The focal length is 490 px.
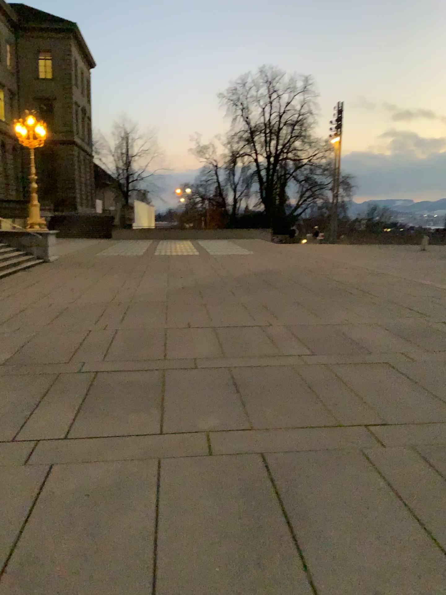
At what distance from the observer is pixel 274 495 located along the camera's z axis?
121 inches

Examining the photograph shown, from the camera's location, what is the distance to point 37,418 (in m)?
4.21

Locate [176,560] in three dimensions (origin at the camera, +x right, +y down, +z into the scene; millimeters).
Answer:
(-225, 1329, 2441)

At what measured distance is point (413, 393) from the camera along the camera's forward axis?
4789 millimetres

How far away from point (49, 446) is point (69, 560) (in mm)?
1364

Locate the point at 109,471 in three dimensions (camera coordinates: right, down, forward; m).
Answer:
(-0.76, 1.22, 3.33)

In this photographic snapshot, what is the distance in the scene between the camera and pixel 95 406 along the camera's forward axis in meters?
4.47

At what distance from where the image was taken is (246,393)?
486 centimetres

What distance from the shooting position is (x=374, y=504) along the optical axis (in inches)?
116

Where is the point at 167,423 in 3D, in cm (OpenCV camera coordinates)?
(-46, 111, 415)

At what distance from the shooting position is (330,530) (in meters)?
2.71

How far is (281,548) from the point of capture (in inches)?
100

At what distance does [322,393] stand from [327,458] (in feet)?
4.44

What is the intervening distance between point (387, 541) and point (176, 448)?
5.34 ft

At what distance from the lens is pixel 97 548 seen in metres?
2.55
